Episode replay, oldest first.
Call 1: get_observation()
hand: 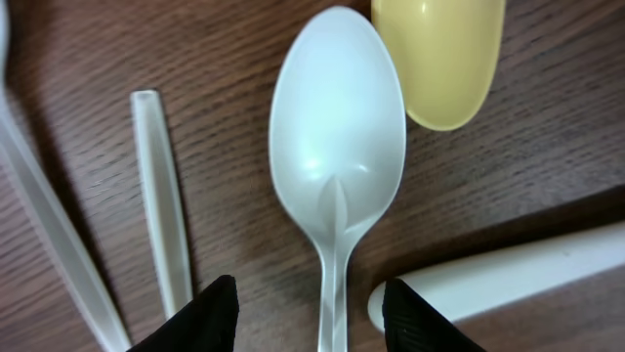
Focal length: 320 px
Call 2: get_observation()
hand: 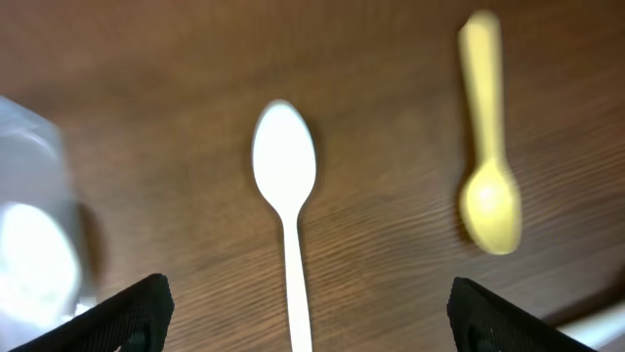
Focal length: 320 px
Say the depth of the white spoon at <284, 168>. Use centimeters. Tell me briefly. About 19.2 cm.
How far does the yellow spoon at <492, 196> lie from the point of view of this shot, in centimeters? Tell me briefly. The yellow spoon at <492, 196> sits about 19.4 cm away.
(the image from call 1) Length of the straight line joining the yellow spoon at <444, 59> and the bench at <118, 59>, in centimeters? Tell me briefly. ~9.2 cm
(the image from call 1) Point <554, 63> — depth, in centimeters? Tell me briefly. About 9.2 cm.
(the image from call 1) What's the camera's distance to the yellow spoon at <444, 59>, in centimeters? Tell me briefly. The depth is 8.2 cm.
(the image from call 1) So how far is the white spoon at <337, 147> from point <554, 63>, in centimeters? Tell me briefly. Just about 6.8 cm.
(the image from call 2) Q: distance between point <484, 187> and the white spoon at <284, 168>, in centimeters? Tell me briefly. About 12.3 cm.
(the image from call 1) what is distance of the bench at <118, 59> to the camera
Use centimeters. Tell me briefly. The depth is 9.2 cm.
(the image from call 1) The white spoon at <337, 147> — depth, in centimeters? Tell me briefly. Looks like 9.0 cm.
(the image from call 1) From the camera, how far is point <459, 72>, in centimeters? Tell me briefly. About 8.2 cm from the camera.
